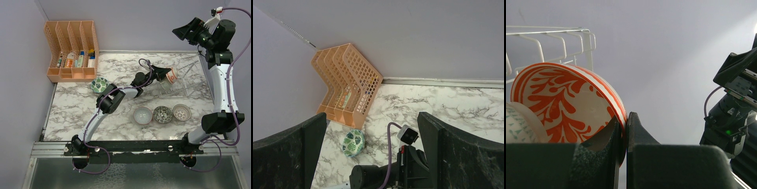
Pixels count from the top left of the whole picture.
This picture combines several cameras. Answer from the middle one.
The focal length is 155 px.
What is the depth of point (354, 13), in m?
0.524
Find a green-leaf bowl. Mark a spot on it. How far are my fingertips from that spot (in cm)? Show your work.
Where the fingertips would meet: at (372, 114), depth ≈ 14.9 cm
Green-leaf bowl: at (353, 143), depth ≈ 73.5 cm
Ahead = object depth - fingertip depth = 73.5 - 14.9 = 58.6 cm
Right of the fingertips ≈ -11.5 cm
Down from the fingertips ≈ 20.9 cm
Total distance = √(ahead² + right² + down²) = √(58.6² + (-11.5)² + 20.9²) = 63.3 cm
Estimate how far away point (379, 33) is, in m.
0.566
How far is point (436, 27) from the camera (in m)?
0.441
